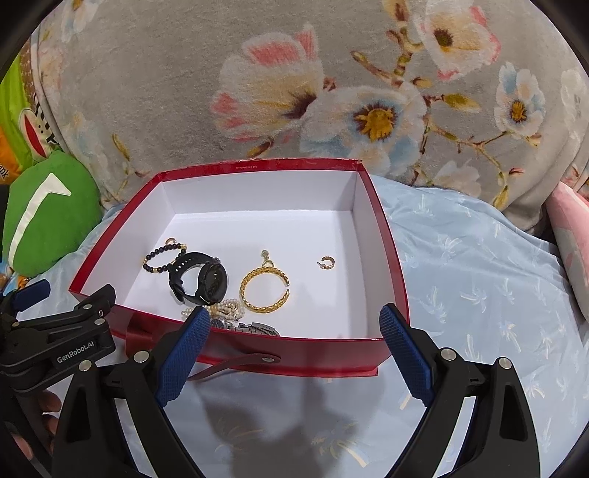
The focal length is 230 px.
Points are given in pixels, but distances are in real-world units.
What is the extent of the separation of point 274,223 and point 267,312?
14.8cm

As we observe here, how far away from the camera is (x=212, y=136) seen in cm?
33.8

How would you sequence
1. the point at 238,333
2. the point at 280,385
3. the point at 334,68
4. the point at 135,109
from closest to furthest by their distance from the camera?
the point at 238,333
the point at 280,385
the point at 334,68
the point at 135,109

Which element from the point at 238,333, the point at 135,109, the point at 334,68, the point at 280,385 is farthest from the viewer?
the point at 135,109

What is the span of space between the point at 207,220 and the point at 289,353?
278 mm

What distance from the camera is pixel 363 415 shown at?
0.16m

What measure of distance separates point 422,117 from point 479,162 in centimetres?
16.2

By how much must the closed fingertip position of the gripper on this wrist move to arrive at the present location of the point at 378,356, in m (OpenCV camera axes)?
(0.060, 0.045, 0.020)

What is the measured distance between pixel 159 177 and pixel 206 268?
0.21 m

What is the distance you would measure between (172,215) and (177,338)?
35.3 cm

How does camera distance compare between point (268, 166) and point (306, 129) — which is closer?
point (268, 166)

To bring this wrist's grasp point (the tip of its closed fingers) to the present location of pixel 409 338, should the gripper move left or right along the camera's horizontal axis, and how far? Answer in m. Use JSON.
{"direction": "right", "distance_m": 0.043}

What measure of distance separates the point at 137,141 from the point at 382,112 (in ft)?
1.43

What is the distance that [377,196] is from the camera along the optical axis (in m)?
0.23

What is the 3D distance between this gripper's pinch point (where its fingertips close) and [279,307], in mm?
119

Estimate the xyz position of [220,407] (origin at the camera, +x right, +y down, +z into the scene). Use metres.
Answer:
(-0.070, 0.148, 0.164)

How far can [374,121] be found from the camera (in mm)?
305

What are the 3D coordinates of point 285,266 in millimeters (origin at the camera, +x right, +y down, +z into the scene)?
(-13, 24, 284)

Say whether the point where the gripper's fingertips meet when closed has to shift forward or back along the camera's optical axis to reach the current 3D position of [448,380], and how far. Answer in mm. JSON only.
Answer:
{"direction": "back", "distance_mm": 77}

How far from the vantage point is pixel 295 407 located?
6.59 inches

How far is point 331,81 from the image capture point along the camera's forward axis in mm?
265

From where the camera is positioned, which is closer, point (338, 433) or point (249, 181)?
point (338, 433)

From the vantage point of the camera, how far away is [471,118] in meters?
0.26

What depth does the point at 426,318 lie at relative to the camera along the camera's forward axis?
0.760 feet

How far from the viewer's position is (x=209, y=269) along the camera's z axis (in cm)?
23.3

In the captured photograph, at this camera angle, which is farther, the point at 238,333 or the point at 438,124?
the point at 438,124

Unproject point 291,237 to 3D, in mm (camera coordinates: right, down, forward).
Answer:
(-7, -13, 318)
